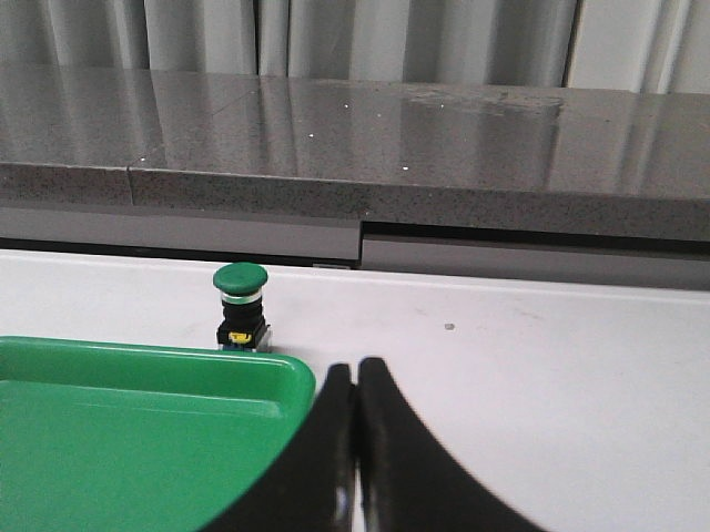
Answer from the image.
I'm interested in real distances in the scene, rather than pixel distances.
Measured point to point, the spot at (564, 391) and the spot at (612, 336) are 10cm apart.
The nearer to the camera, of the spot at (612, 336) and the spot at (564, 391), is the spot at (564, 391).
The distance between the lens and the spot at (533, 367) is 42cm.
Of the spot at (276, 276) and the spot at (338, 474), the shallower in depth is the spot at (338, 474).
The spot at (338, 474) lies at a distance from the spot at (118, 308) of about 46cm.
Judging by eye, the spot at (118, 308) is 48cm from the camera.
